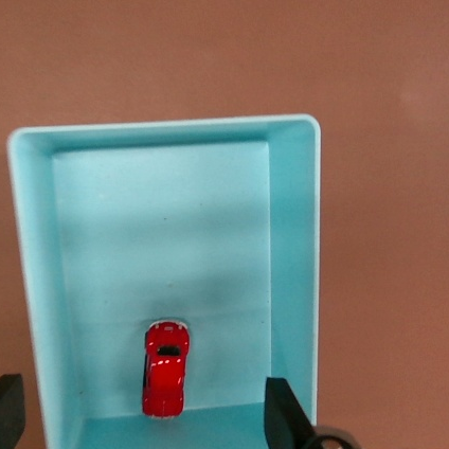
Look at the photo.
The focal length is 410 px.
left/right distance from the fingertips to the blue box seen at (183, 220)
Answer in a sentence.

I need to move sideways to line up with the blue box seen at (183, 220), and the move is 0.022 m right.

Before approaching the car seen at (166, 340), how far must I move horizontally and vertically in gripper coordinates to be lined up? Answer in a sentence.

Aligning the claw with the car seen at (166, 340) in the gripper's own frame takes 0.005 m right and 0.073 m down.

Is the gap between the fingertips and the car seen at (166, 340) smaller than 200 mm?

nope

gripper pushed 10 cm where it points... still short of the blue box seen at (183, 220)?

yep

